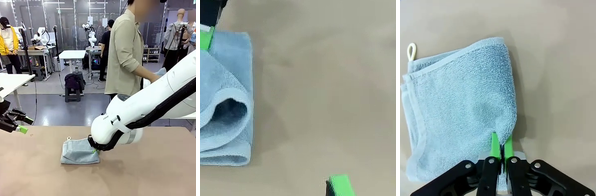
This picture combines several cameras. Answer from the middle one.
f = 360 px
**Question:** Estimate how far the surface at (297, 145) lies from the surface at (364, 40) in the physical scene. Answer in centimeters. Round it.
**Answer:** 21 centimeters

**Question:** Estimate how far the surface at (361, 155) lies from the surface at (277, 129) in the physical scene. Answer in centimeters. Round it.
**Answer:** 10 centimeters

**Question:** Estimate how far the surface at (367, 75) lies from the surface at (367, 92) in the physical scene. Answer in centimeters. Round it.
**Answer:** 3 centimeters

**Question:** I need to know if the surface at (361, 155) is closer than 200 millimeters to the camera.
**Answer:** no

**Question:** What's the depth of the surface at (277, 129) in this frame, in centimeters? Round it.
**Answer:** 41 centimeters

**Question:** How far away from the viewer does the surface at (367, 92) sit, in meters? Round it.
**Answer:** 0.46 meters

